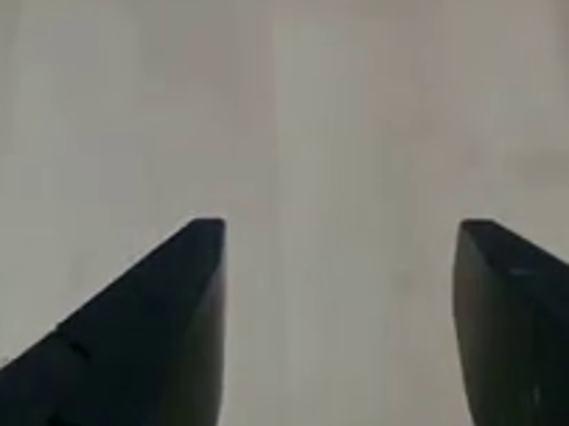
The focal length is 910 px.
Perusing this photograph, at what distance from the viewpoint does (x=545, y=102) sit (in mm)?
287

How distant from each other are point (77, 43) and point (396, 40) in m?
0.112

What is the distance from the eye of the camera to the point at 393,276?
275 mm

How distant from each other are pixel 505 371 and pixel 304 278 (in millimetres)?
189

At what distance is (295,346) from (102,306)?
0.194m

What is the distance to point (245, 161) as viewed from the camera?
0.294m

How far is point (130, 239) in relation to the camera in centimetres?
29.1

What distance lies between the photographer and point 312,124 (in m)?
0.295

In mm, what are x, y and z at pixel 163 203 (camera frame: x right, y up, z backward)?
(-39, 4, -293)

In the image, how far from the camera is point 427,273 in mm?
274

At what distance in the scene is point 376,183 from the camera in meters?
0.286

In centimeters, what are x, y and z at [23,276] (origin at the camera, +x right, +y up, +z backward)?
(-8.3, -2.0, -29.1)

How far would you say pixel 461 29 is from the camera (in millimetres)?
299

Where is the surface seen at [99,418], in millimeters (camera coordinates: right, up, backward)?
(-13, -14, -63)

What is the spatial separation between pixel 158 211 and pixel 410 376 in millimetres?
93

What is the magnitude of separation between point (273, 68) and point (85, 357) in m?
0.240

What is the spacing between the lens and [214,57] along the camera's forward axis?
0.307 m
